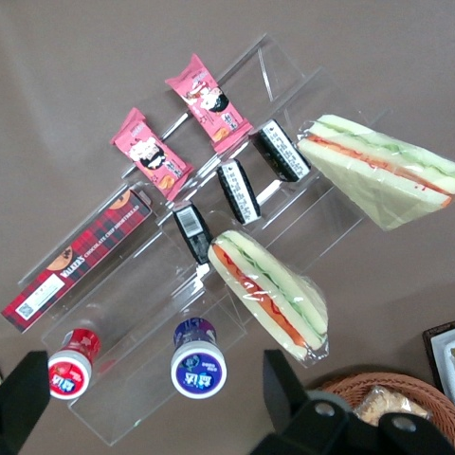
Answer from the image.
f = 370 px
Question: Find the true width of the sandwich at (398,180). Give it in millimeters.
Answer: 79 mm

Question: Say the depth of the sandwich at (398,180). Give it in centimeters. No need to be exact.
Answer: 32 cm

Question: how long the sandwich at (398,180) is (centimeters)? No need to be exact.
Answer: 15 cm

